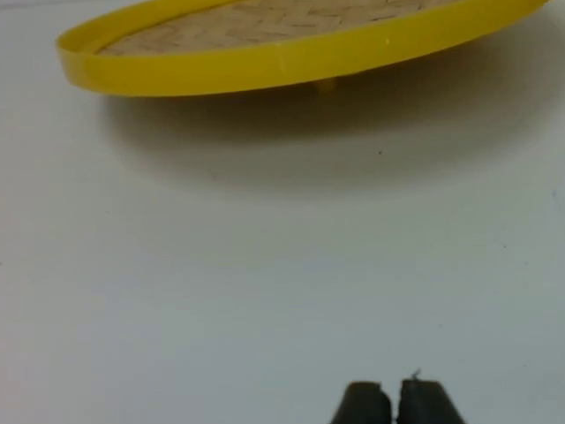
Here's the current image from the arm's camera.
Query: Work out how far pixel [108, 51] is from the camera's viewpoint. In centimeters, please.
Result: approx. 44.6 centimeters
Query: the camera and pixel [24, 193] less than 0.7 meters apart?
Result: yes
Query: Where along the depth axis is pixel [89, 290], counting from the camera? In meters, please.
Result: approx. 0.344 meters
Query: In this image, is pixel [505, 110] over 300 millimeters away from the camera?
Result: yes
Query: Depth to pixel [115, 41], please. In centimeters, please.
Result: approx. 46.2 centimeters
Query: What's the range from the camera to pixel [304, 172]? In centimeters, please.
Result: approx. 38.7 centimeters
